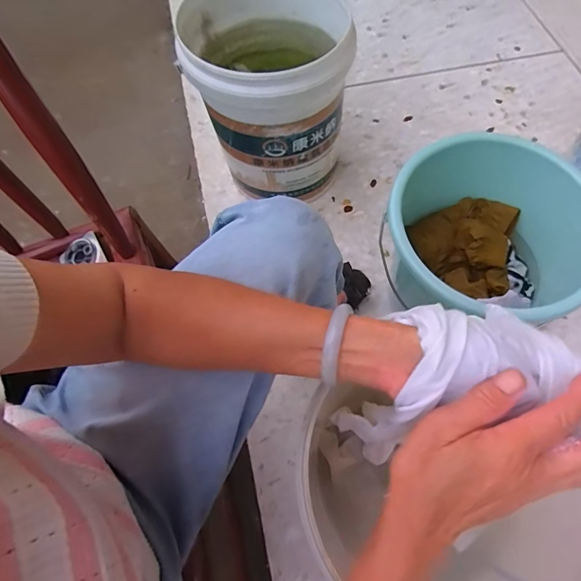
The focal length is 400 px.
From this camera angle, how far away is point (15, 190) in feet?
2.132

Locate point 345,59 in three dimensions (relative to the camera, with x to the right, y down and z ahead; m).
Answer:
(0.094, -0.385, 0.649)

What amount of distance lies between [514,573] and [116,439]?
476mm

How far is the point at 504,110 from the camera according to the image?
102.0 cm

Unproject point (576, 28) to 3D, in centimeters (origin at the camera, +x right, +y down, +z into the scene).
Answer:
(86.2, -78.8, 109.7)

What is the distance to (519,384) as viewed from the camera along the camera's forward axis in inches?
9.63

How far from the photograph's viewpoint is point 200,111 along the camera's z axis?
1.125m

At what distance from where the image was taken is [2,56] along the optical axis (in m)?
0.507

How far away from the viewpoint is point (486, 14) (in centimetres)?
117.5

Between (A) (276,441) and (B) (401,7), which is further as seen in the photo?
(B) (401,7)

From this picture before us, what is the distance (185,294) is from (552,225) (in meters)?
0.660

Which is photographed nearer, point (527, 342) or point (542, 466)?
point (542, 466)

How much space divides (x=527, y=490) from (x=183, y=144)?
114.7 centimetres

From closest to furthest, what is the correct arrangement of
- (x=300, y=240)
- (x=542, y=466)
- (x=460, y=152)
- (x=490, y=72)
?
(x=542, y=466) < (x=300, y=240) < (x=460, y=152) < (x=490, y=72)

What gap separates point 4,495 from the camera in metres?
0.239

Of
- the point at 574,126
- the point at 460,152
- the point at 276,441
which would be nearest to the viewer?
the point at 460,152

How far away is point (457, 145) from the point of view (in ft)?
1.971

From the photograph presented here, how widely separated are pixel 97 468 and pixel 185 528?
125 millimetres

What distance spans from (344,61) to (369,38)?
649 mm

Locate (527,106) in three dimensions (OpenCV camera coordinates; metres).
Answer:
(0.649, -0.502, 1.013)

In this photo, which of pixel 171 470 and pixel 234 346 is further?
pixel 171 470

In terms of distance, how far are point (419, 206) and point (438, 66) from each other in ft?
2.140

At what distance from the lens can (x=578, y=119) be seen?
0.986 metres
